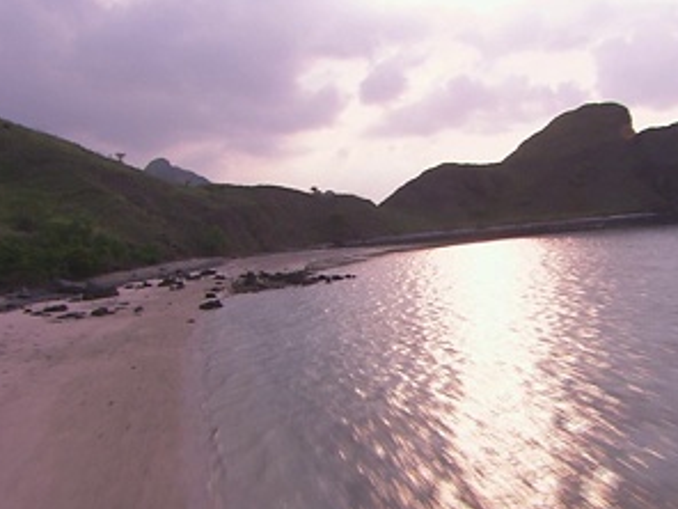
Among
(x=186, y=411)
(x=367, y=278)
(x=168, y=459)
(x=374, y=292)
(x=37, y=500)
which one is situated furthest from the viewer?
(x=367, y=278)

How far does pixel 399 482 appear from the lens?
8.75m

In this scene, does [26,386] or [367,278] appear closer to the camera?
[26,386]

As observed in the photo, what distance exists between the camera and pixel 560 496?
7.75m

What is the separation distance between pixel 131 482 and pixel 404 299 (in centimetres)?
2533

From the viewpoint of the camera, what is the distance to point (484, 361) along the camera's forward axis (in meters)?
16.4

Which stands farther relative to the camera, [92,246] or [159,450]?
[92,246]

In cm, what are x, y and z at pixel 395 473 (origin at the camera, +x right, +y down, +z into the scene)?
(89, 334, 910)

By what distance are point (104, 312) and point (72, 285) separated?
55.7ft

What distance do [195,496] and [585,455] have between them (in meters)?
5.83

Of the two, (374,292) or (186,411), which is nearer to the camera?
(186,411)

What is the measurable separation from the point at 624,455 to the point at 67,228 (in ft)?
180

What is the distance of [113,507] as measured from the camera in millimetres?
8350

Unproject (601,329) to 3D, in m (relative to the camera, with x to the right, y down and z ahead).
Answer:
(8.75, 2.51, 19.42)

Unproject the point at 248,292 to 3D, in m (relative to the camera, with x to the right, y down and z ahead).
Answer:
(-5.90, 2.72, 42.56)

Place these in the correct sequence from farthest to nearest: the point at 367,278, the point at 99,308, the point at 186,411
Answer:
the point at 367,278 → the point at 99,308 → the point at 186,411

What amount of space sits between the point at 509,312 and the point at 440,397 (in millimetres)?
13334

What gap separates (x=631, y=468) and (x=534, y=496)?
1701 mm

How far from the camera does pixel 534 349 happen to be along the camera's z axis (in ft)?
56.7

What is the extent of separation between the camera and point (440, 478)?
877 cm

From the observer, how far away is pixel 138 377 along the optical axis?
16832 mm

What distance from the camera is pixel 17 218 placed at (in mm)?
69992

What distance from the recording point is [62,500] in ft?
28.3
